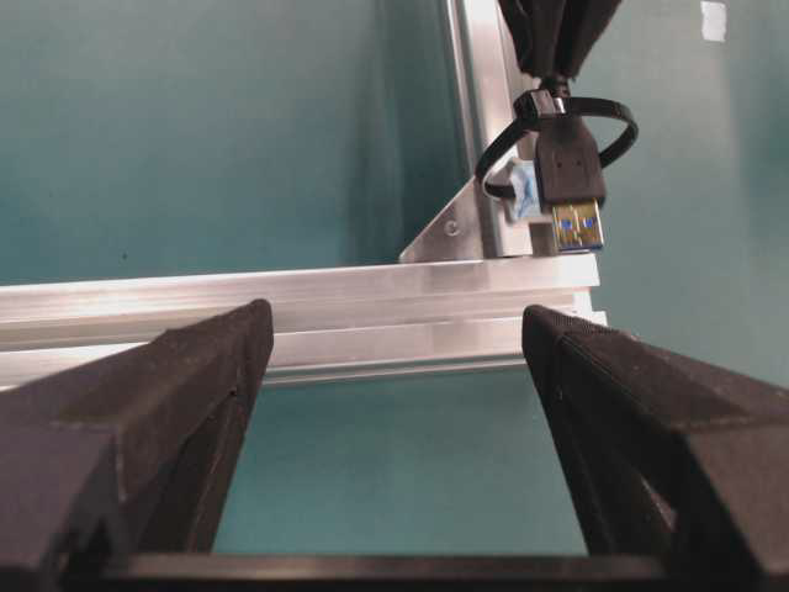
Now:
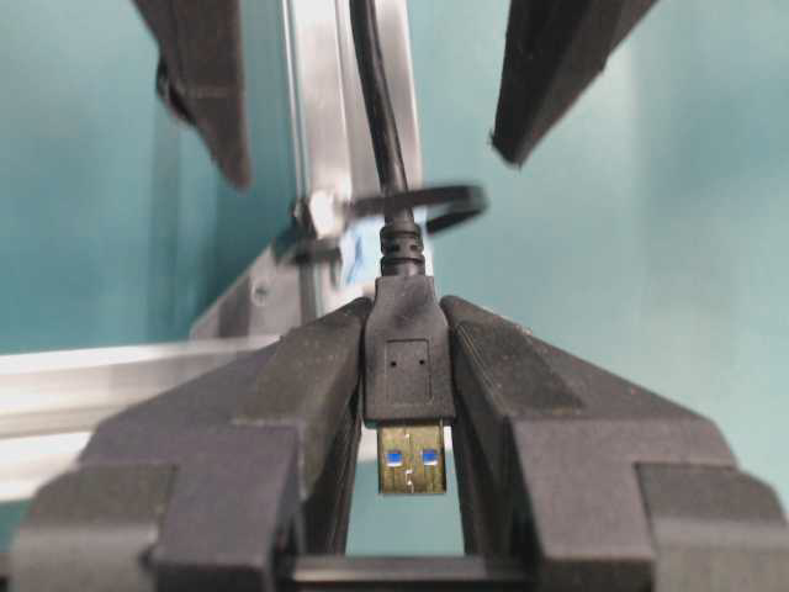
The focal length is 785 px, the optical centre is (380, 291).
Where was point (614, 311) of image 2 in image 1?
[727, 261]
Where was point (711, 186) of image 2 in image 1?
out of view
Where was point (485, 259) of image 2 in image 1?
[615, 219]
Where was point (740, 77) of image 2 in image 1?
out of view
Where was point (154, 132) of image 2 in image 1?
[353, 123]
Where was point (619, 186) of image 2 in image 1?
[722, 163]
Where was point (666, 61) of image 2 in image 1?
[752, 66]
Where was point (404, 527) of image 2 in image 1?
hidden
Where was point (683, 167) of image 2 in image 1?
[775, 147]
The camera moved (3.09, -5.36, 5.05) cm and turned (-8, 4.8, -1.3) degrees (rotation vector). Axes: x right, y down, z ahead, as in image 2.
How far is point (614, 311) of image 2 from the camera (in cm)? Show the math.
Match in image 1: (727, 261)
Lens distortion: small
Without the rotation = (727, 261) rotated by (8, -4.8, 1.3) degrees = (657, 160)
Shift in y = 160 - 311 = -151 px
Pixels from centre = 160 - 291 = -131 px
Depth = (focal length · move down - pixels from centre · move ahead) / shift = (785 · (-5.36) - (-131) · 5.05) / (-151) = (-4207.6 - (-661.55)) / (-151) = -3546.05 / (-151) = 23.5 cm
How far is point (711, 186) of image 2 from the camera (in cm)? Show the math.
Match in image 1: out of view, so can't triangulate
Depth ≈ 24.8 cm
